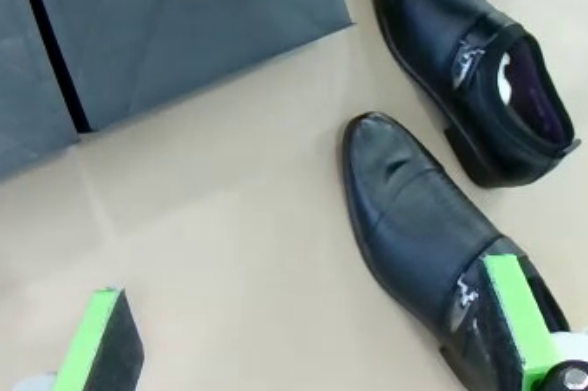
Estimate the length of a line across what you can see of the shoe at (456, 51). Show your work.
Physical size ~ 10.0 cm
Opposite edges: (412, 79), (508, 19)
Apparent size = sqrt((508 - 412)**2 + (79 - 19)**2) = 113 px
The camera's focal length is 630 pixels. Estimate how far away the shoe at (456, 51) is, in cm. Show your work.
Depth = focal length * physical size / apparent size = 630 * 10.0 / 113 = 55.8 cm
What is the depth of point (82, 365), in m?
0.11
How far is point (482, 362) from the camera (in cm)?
45.1
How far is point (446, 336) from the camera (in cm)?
45.9
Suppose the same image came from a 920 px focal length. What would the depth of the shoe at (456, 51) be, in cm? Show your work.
Depth = focal length * physical size / apparent size = 920 * 10.0 / 113 = 81.4 cm
